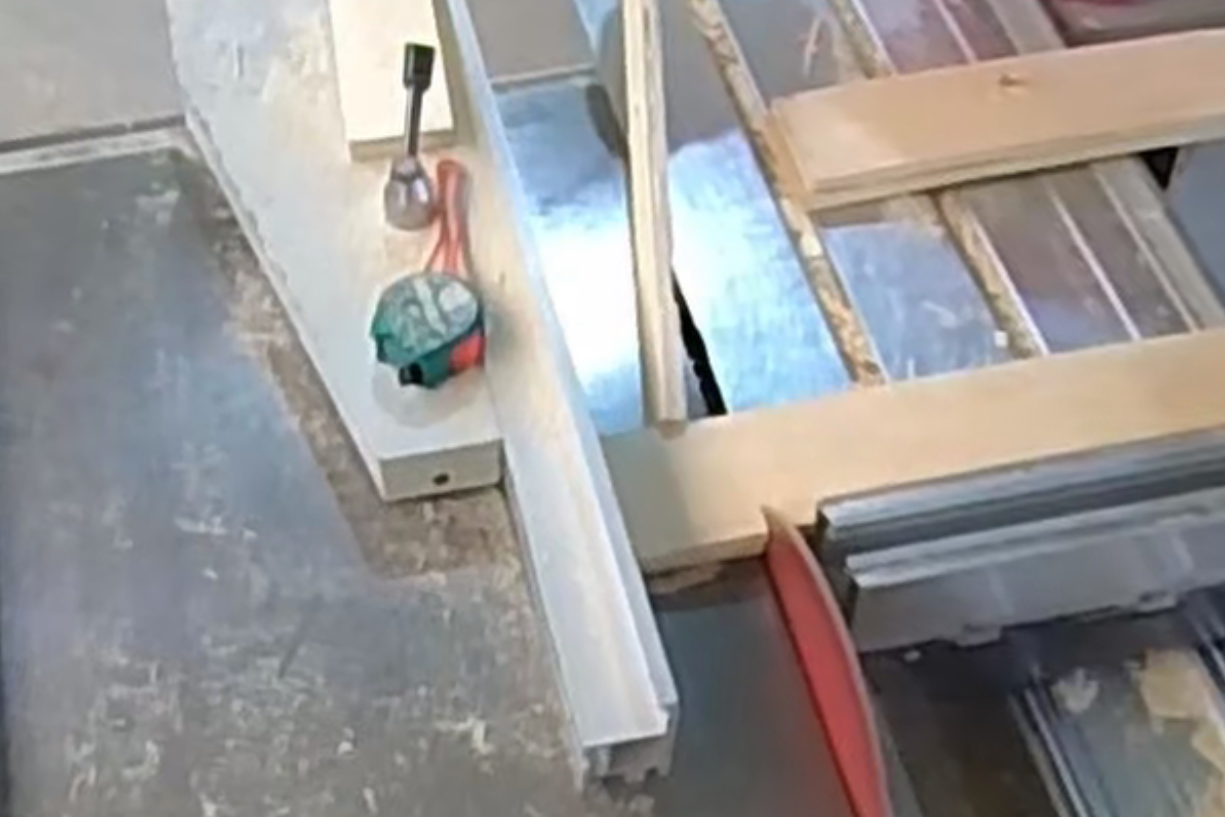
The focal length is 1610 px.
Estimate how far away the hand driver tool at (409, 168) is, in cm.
102.5
